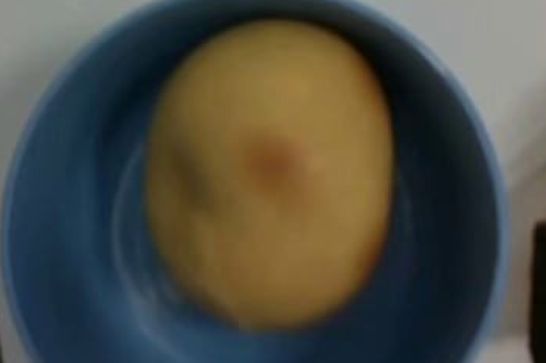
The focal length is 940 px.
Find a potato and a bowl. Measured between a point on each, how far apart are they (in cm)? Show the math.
Potato: pixel (272, 149), depth ~ 19.7 cm
Bowl: pixel (134, 359), depth ~ 23.4 cm
Offset in the image plane ~ 6.4 cm
Depth offset = 23.4 - 19.7 = 3.7 cm
Distance = sqrt(offset in the image plane**2 + depth offset**2) = sqrt(6.4**2 + 3.7**2) = 7.4 cm
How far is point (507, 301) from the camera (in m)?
0.252
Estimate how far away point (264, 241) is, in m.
0.197
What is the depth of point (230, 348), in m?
0.243
